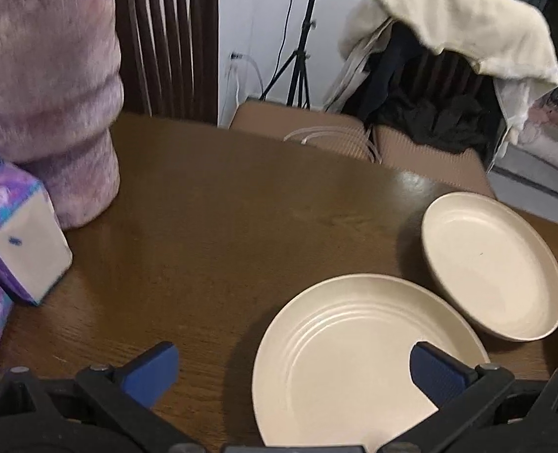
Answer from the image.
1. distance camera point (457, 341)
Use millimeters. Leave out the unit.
289
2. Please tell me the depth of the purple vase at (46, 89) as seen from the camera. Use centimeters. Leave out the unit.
21.7
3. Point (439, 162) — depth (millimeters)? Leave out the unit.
994
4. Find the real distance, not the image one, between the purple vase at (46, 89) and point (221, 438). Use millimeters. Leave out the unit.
285
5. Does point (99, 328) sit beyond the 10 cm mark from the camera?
yes
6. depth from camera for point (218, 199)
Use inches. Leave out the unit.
15.4
